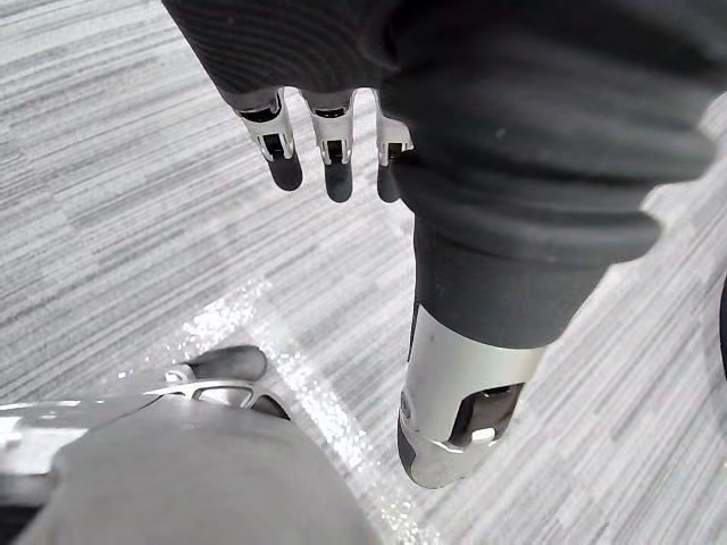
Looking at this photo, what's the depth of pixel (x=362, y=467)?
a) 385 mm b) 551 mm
b)
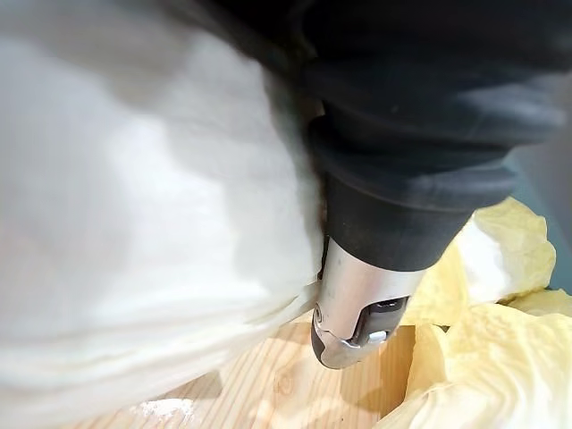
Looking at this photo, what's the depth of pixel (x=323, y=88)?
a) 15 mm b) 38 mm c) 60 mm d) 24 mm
c)
